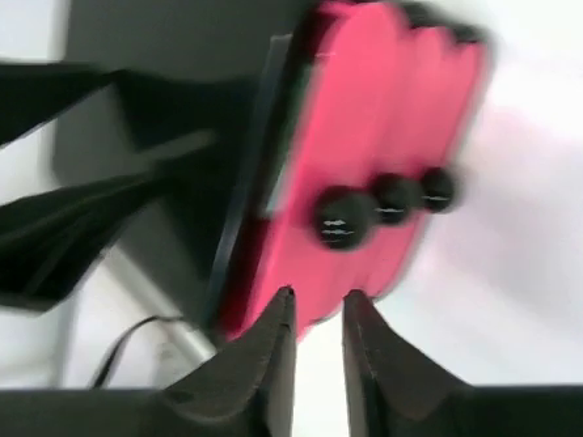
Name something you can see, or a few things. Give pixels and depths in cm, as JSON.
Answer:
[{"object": "pink drawer fronts", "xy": [359, 152], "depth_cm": 25.3}]

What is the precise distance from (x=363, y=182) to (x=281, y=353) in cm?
18.0

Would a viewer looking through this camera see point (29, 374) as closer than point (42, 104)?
No

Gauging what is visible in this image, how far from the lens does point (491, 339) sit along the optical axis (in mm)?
337

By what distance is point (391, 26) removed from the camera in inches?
8.91

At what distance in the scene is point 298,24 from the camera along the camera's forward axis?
0.655 ft

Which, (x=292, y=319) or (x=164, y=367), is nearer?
(x=292, y=319)

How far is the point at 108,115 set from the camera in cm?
29.9

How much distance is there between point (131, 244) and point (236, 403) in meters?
0.240

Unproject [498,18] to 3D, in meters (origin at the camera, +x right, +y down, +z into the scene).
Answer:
(0.131, -0.126, 0.316)

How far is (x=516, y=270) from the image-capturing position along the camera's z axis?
322mm

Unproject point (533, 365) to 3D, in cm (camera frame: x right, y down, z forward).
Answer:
(15.6, 9.5, 31.9)

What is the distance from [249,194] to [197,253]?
4.8cm

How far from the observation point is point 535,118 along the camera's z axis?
307 millimetres

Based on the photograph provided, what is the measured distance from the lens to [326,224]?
22.2 cm

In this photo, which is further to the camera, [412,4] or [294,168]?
[412,4]

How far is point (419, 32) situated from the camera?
0.803 ft

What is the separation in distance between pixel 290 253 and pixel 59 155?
0.638 feet
